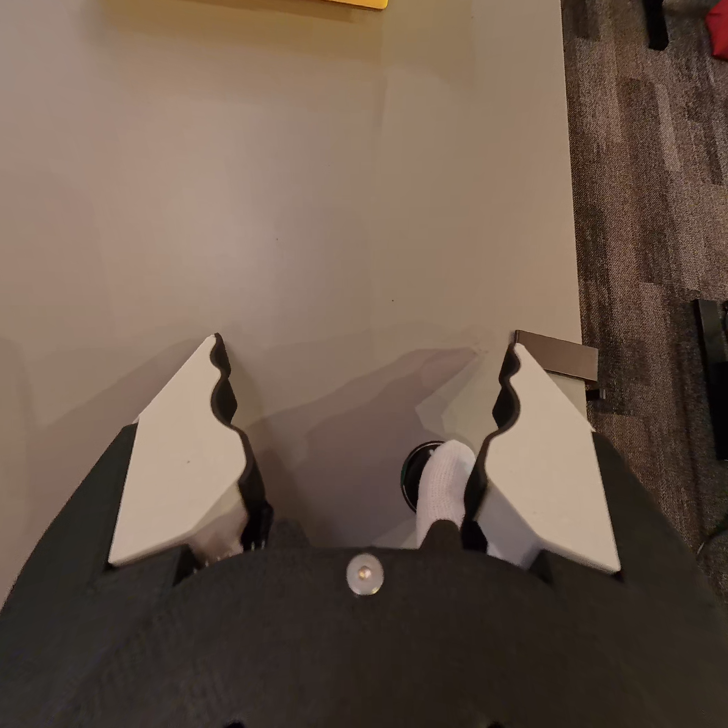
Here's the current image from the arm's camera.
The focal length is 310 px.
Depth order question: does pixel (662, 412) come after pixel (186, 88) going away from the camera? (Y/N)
Y.
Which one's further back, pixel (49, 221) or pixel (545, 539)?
Pixel (49, 221).
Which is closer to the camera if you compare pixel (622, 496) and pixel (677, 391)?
Pixel (622, 496).
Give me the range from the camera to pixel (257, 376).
Around 14.2 cm.
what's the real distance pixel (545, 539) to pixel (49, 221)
Around 22.6 cm.
